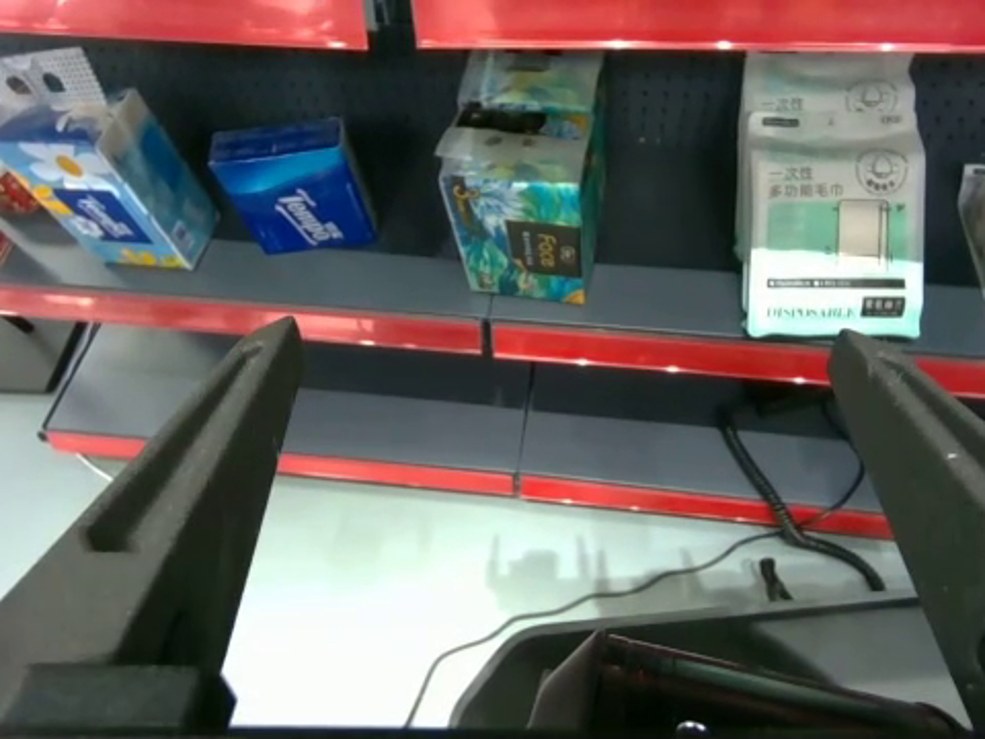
Q1. Before I do anything, I need to know how wide the box at pixel (286, 167) is. Give it in centimeters. Number only.
A1. 14.6

Q2. Tell me the distance from the camera to the box at pixel (286, 167). Give it in centimeters. Number only.
A2. 71.1

